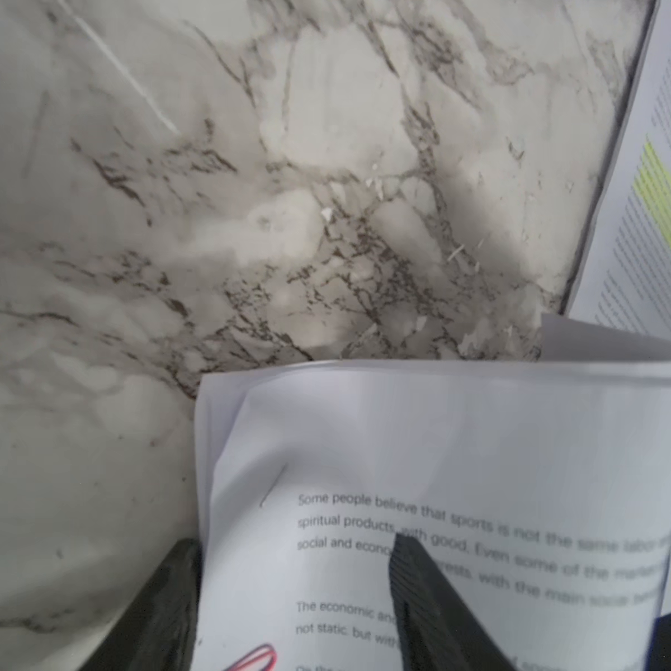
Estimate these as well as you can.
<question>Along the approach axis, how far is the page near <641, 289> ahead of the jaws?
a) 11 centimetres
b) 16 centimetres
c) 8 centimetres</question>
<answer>b)</answer>
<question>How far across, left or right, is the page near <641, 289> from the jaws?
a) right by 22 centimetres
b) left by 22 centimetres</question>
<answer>a)</answer>
